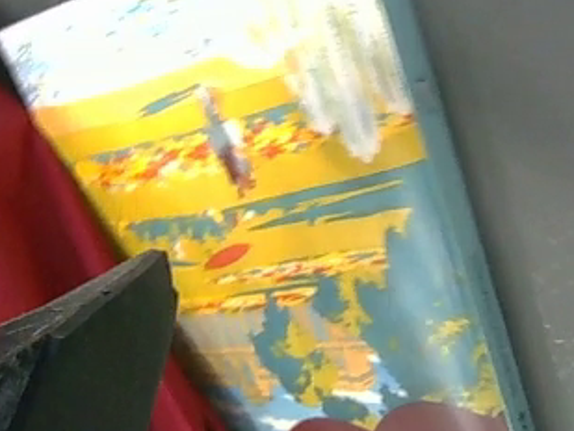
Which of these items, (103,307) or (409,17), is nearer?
(103,307)

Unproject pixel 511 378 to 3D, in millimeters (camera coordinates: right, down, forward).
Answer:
(63, 46, 201)

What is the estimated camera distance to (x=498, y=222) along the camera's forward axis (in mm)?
194

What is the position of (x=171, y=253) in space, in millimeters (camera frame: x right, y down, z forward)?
(-34, 11, 233)

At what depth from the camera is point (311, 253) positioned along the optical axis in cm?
20.6

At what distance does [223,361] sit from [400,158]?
0.326 ft

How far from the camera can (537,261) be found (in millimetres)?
192

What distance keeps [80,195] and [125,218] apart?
17 millimetres

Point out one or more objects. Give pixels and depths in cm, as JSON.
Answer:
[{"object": "paperback", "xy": [311, 214], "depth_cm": 20.1}]

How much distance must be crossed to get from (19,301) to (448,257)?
133mm

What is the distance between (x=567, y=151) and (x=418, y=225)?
4.2 cm

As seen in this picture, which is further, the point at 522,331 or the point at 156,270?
the point at 522,331

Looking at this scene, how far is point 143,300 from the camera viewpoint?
13.5 centimetres

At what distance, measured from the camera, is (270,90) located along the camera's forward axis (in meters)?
0.191

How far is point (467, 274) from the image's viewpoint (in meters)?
0.188

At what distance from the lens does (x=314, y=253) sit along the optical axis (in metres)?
0.206

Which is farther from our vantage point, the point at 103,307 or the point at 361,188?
the point at 361,188

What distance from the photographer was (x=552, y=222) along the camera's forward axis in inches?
7.26
